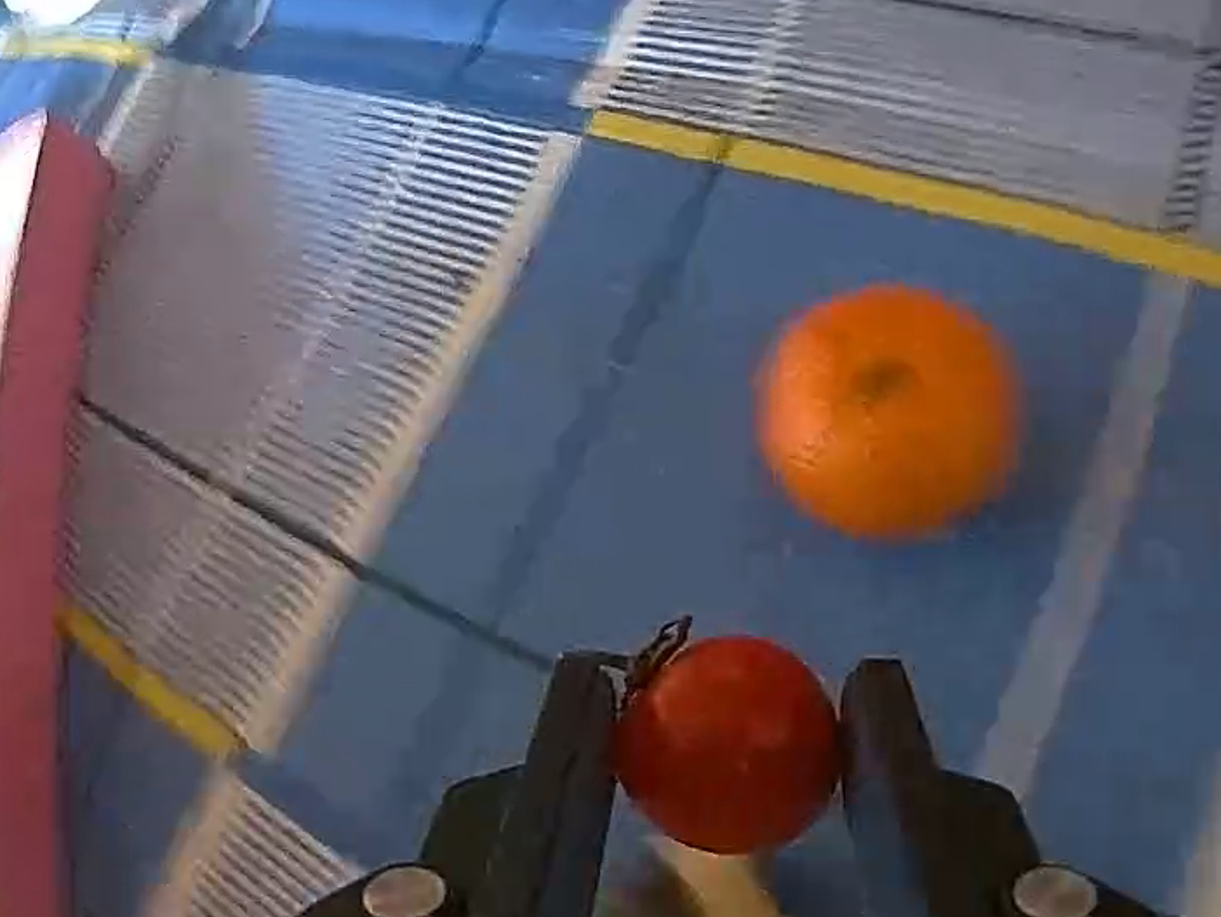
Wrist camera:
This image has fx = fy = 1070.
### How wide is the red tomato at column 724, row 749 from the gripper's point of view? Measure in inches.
Around 1.0 in

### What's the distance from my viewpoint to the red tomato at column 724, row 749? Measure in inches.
Around 4.3 in

